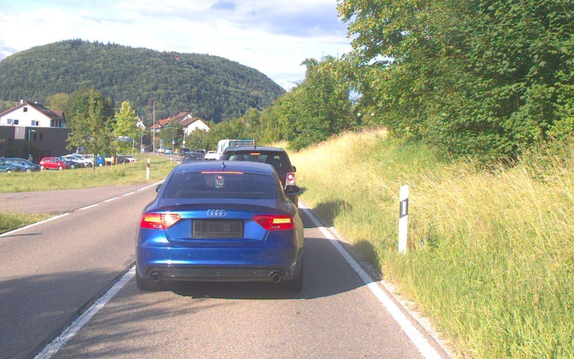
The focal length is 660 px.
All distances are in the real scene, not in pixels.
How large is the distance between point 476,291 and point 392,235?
181 inches

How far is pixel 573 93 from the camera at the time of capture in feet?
52.5

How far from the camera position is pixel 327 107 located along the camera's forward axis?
57568 millimetres

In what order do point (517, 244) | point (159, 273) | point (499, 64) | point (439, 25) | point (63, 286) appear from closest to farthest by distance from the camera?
point (159, 273)
point (63, 286)
point (517, 244)
point (499, 64)
point (439, 25)

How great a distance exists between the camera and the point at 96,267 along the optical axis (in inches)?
340

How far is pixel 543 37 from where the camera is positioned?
54.4ft

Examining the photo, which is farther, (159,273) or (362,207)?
(362,207)

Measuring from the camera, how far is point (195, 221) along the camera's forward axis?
6391mm

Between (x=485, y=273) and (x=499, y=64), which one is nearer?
(x=485, y=273)

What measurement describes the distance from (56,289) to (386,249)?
463 centimetres

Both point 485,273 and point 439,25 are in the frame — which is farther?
point 439,25

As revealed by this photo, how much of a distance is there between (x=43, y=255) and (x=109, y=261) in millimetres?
1166

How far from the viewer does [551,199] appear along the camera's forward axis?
31.9ft

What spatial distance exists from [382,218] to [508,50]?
618 centimetres

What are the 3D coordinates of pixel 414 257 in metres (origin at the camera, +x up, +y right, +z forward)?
(-1.00, 1.73, 9.07)

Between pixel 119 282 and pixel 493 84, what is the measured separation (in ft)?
41.9

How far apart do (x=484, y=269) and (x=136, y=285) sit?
160 inches

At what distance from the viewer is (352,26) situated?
2525 cm

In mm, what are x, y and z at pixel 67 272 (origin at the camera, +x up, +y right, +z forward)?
(-1097, -2734, 8306)

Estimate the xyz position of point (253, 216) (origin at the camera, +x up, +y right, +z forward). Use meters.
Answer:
(-0.34, -0.34, 6.57)

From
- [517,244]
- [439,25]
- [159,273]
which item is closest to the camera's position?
[159,273]

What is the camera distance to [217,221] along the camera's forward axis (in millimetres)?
6772

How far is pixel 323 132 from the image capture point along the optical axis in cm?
5729
